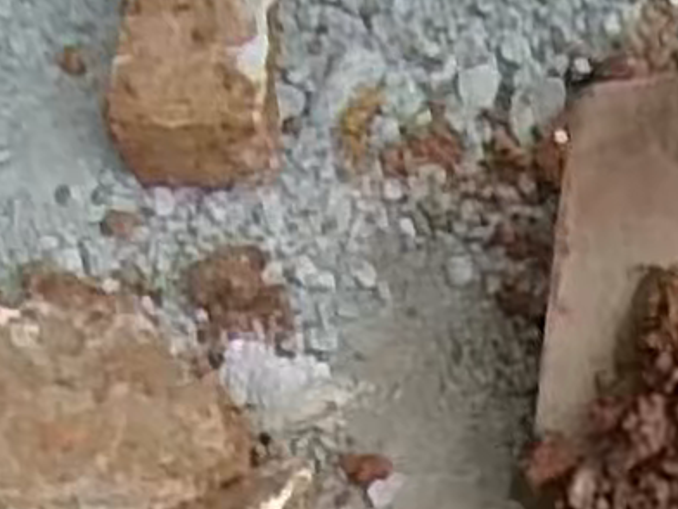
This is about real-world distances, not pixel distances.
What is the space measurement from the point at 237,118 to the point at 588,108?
227 millimetres

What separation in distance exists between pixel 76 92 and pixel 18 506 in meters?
0.312

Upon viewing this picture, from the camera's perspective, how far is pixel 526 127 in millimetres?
927

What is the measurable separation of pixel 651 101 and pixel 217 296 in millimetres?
293

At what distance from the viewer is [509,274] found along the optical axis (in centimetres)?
89.6

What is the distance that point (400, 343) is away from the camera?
86.7cm

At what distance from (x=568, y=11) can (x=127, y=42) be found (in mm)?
297

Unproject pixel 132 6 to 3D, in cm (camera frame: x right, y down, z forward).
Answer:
(-13.1, -15.7, 88.8)

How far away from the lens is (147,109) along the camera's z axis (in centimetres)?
84.2

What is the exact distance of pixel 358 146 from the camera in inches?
36.45

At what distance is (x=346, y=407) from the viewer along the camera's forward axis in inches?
33.24

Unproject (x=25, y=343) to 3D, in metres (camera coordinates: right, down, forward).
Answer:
(-0.173, 0.049, 0.758)

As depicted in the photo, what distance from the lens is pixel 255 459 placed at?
0.811m

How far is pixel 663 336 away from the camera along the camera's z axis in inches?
28.29

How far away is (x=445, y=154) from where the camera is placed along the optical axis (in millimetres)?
928

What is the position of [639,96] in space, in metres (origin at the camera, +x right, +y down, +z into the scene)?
(0.155, -0.081, 0.709)

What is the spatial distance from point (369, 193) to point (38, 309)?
247 millimetres
